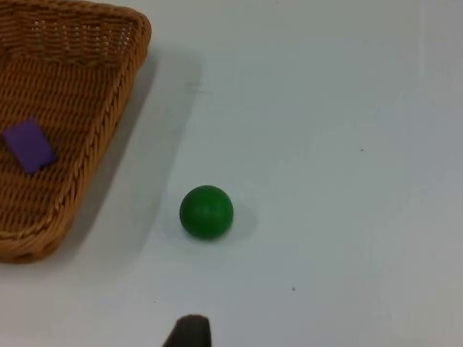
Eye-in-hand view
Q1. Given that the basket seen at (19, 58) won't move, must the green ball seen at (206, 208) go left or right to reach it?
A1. left

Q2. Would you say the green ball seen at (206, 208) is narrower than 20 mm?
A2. no

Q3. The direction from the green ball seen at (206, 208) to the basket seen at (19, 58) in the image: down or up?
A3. up

